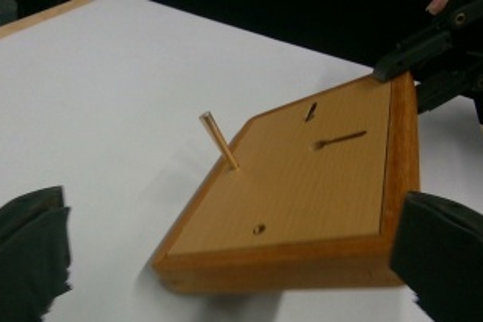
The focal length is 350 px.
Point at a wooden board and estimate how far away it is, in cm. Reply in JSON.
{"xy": [286, 225], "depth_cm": 15.1}
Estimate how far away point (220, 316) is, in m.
0.183
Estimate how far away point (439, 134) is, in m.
0.352
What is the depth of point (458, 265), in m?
0.069
